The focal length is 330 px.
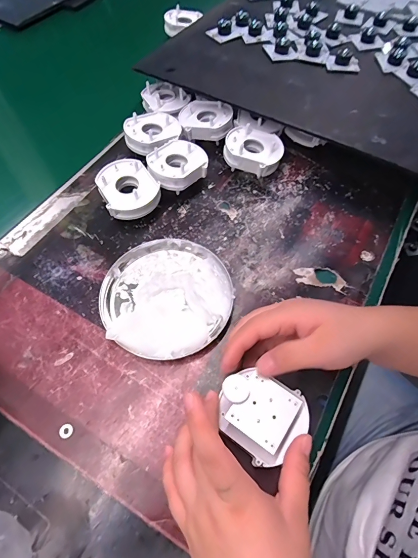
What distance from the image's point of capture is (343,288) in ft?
1.115

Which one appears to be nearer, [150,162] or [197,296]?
[197,296]

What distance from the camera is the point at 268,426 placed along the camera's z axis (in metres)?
0.238

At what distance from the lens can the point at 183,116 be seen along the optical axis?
0.432 m

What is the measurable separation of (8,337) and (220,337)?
0.660ft

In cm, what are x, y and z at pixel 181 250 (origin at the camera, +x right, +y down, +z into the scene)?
(-3.0, -3.1, 36.1)

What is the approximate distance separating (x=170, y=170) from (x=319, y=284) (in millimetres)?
207

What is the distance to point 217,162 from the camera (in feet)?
1.422

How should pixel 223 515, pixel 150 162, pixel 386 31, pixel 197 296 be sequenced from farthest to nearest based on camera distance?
pixel 386 31 > pixel 150 162 > pixel 197 296 > pixel 223 515

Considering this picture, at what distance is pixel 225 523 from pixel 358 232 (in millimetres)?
314

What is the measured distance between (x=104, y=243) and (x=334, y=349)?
261 millimetres

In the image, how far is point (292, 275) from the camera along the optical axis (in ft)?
1.141

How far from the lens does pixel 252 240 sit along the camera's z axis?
0.371 metres

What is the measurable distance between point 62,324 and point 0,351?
0.190 ft

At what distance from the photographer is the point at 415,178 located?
14.18 inches

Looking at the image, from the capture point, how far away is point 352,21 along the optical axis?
53.8 cm

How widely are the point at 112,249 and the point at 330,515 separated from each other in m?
0.369

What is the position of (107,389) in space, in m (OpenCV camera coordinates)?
(-0.090, 0.098, 0.290)

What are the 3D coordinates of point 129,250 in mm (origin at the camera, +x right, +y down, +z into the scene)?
(-85, -31, 351)

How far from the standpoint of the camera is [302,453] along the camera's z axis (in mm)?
232

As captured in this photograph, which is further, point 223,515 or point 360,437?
point 360,437

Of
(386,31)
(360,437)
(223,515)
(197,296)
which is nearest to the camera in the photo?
(223,515)

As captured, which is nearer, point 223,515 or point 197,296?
point 223,515
